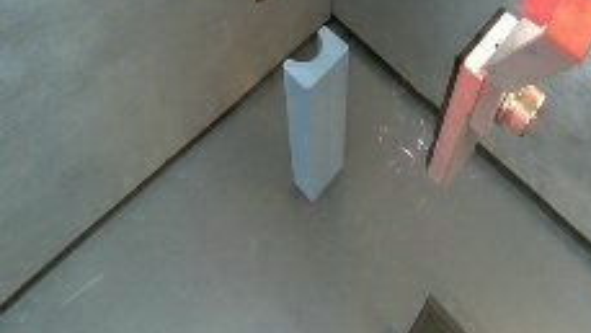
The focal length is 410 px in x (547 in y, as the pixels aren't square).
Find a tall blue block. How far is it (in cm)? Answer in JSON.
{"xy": [316, 89], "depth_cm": 25.1}
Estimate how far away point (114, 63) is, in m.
0.309
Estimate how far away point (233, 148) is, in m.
0.348
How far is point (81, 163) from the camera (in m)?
0.301
